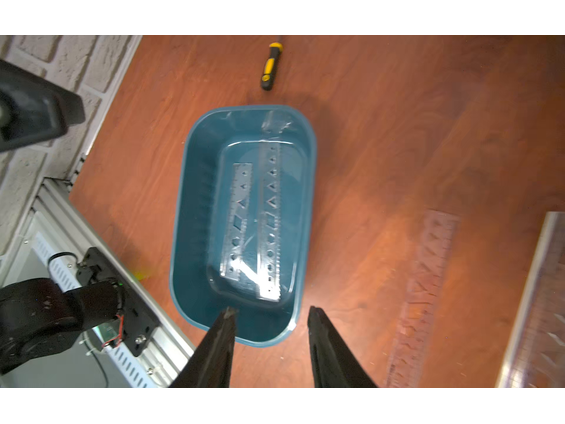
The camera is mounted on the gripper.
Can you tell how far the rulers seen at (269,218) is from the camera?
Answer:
approx. 0.272 metres
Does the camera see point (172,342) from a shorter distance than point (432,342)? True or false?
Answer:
false
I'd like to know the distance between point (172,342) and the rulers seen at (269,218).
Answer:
approx. 0.245 metres
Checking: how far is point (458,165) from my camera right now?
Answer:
approx. 0.219 metres
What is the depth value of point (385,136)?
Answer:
approx. 0.241 metres
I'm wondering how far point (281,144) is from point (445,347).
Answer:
approx. 0.291 metres
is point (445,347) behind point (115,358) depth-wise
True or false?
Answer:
false
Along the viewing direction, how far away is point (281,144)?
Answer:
approx. 0.273 metres
